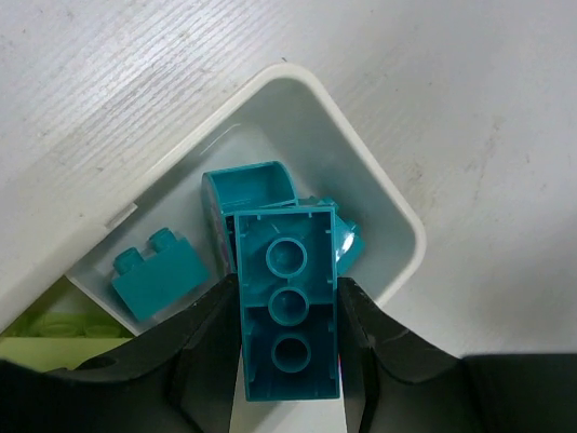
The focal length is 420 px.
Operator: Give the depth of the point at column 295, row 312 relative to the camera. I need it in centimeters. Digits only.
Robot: 14.2
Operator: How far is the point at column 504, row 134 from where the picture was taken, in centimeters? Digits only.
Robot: 26.2
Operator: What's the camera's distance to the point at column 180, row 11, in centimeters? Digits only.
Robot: 19.4
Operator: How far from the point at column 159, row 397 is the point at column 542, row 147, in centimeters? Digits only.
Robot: 29.3
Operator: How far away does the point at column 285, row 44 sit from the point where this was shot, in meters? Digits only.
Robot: 0.210
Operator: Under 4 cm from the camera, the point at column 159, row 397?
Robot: nope
